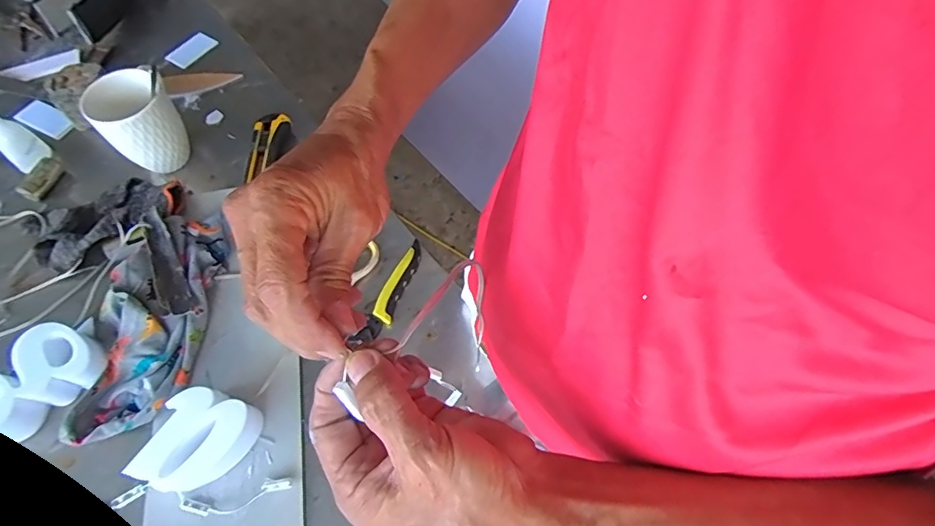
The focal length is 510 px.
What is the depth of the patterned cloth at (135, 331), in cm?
52.1
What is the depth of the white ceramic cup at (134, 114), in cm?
59.9
